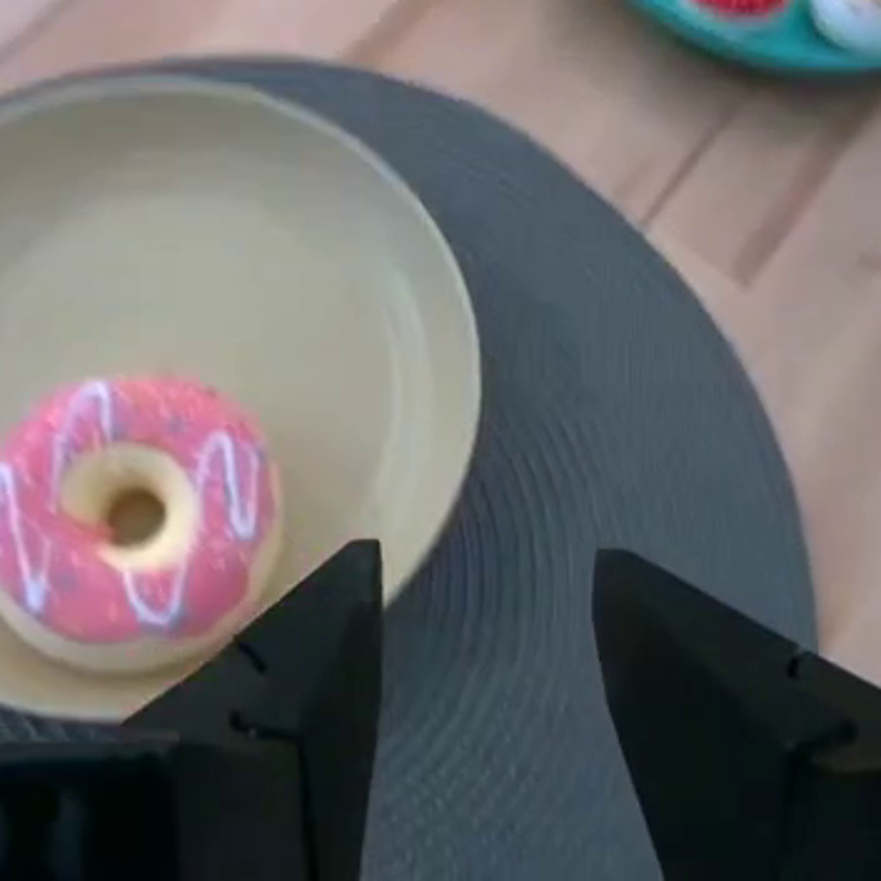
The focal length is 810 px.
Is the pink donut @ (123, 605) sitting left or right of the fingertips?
Left
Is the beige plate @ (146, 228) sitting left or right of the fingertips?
Left
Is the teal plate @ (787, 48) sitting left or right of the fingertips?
Right
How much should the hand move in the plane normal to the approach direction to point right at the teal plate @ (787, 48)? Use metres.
Right by 0.131 metres, up by 0.093 metres
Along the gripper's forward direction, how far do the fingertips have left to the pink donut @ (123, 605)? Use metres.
Roughly 0.086 metres
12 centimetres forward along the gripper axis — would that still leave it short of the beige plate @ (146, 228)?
Yep
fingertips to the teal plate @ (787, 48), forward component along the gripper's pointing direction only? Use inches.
Roughly 9.9 inches
